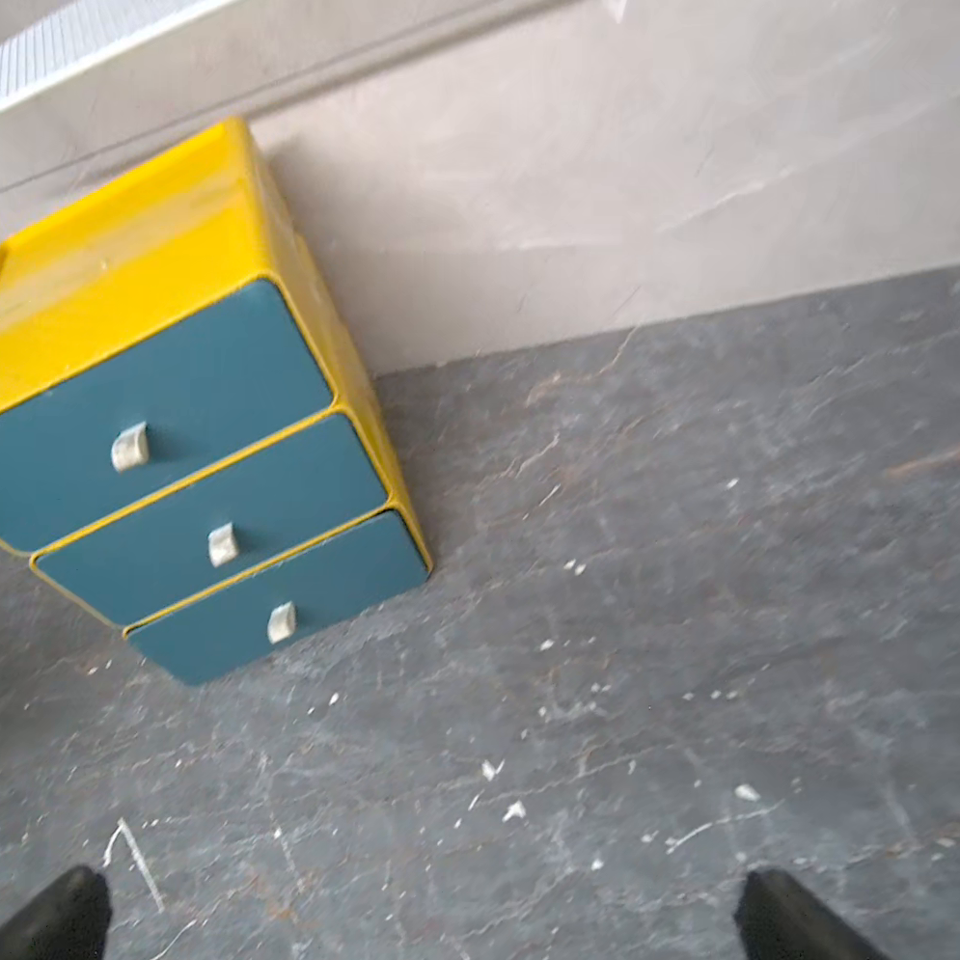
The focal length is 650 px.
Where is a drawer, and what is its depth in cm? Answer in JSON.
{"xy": [304, 486], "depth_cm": 35.4}
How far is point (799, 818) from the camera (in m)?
0.298
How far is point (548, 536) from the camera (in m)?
0.428
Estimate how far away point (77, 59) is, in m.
0.333
